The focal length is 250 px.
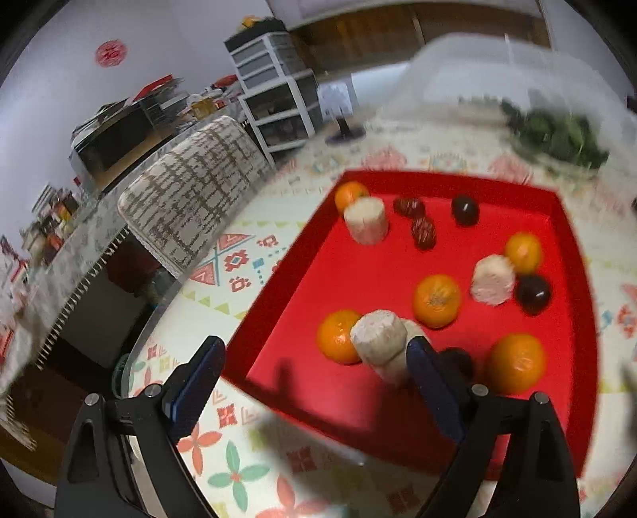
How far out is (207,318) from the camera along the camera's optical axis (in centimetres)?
22.1

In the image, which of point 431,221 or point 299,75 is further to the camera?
point 299,75

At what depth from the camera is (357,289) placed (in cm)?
18.6

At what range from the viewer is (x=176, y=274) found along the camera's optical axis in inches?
18.31

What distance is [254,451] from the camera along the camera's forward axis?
0.415 feet

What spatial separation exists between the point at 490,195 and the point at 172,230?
1.731ft

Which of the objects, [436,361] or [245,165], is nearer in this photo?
[436,361]

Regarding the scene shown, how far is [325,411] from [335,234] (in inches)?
6.24

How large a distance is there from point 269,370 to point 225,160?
0.535m

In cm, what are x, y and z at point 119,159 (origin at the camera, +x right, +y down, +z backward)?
(-87.0, -48.6, -73.0)

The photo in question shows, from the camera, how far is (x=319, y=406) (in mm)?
136

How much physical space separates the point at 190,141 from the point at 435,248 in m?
0.551

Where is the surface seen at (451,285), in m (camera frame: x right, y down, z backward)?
(0.081, 0.009, -0.131)

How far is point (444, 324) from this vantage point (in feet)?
0.434

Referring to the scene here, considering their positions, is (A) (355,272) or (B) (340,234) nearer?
(A) (355,272)

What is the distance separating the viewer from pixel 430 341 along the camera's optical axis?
13.8 centimetres

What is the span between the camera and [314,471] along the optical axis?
110mm
